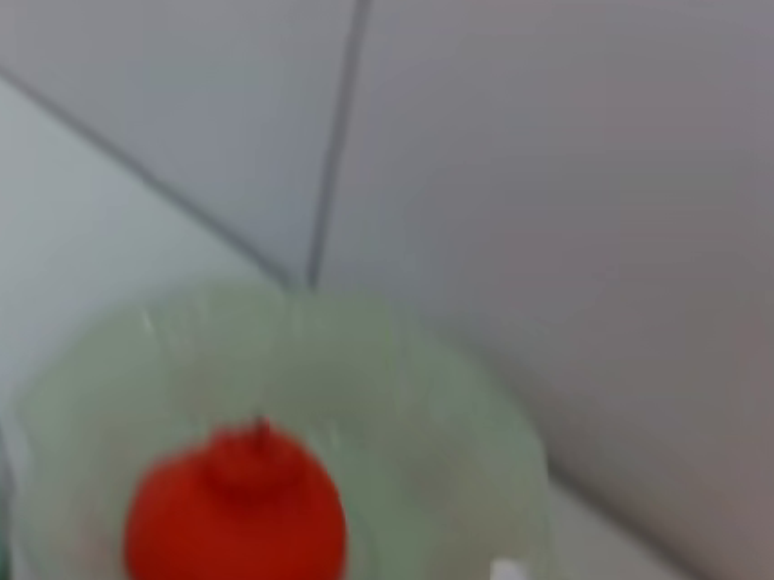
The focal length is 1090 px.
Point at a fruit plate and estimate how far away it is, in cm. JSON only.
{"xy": [433, 459], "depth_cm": 48.1}
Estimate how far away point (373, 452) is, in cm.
50.0
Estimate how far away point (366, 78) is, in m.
0.515
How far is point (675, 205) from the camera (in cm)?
43.0
